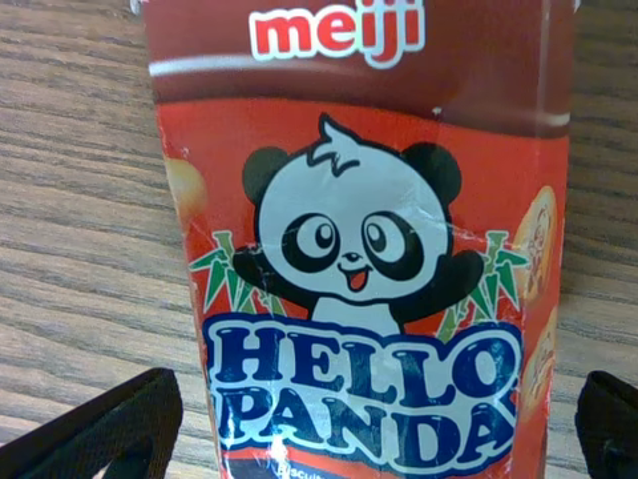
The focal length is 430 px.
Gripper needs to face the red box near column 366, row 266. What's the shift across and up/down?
0 millimetres left, then 40 millimetres up
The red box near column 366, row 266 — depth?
66 millimetres
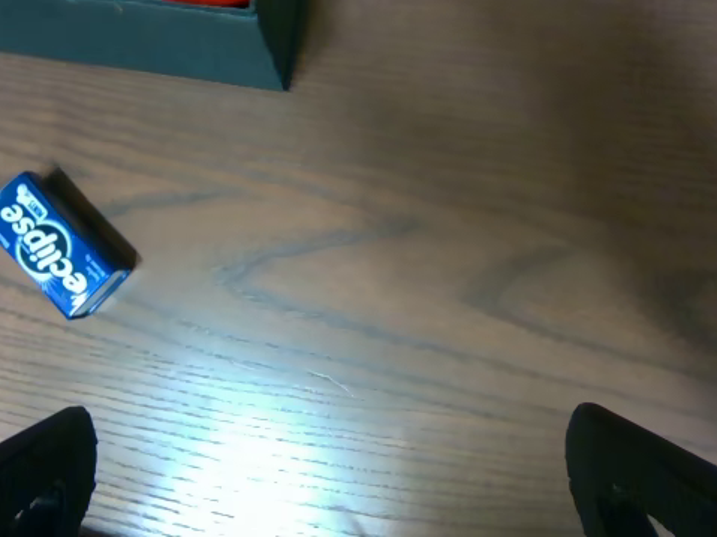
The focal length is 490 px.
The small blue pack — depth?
252 millimetres
